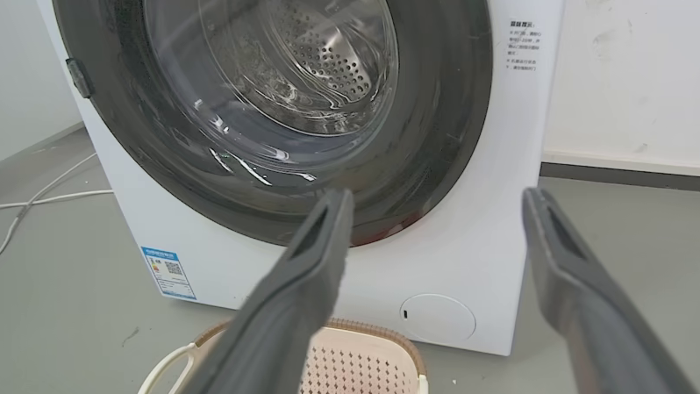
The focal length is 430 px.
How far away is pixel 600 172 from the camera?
100.1cm

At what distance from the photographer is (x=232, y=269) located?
724mm

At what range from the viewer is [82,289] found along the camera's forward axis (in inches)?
36.81

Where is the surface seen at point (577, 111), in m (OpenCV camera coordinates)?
(0.535, -0.202, 0.947)

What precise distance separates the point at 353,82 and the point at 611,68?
68.6 cm

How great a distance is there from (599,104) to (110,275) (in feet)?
3.640

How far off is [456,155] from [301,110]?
0.772 ft

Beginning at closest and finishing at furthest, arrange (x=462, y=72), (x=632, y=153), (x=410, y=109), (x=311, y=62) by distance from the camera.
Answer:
(x=462, y=72), (x=410, y=109), (x=311, y=62), (x=632, y=153)

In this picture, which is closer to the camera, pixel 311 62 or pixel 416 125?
pixel 416 125

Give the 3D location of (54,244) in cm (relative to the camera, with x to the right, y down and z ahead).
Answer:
(-64.5, 10.2, 107.5)

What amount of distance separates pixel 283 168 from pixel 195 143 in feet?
0.372

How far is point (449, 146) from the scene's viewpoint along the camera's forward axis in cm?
42.4

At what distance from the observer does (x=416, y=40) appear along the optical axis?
0.395 m

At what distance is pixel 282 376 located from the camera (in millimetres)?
76

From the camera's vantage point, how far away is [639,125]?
91.0cm

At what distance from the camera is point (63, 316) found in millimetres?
882

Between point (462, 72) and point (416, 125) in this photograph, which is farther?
point (416, 125)

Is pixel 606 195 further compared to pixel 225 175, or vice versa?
pixel 606 195

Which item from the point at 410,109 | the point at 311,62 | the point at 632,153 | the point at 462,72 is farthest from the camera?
the point at 632,153

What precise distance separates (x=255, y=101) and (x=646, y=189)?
943 mm

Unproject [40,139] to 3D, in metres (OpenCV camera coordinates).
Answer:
(-0.865, -0.167, 1.365)

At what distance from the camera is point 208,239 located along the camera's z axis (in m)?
0.702

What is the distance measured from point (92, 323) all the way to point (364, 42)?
0.712 metres
